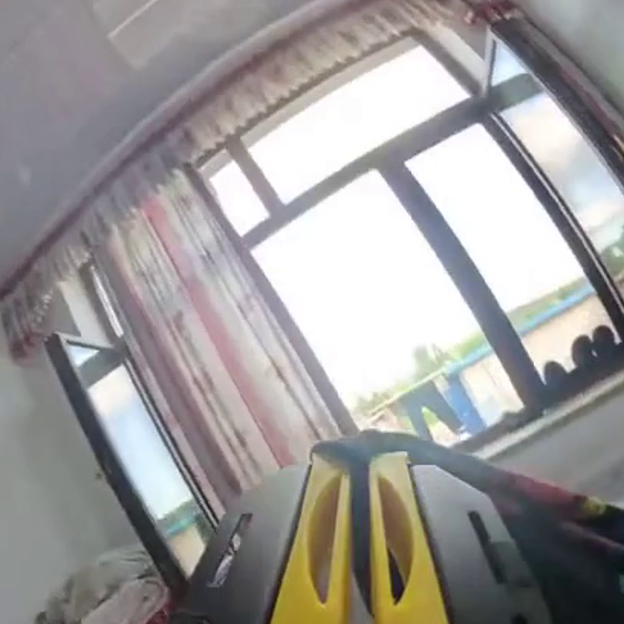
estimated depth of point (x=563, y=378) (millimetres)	2003
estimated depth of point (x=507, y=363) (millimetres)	2092
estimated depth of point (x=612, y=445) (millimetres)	1624
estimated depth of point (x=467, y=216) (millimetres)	2266
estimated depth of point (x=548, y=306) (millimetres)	2111
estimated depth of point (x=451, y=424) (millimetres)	2116
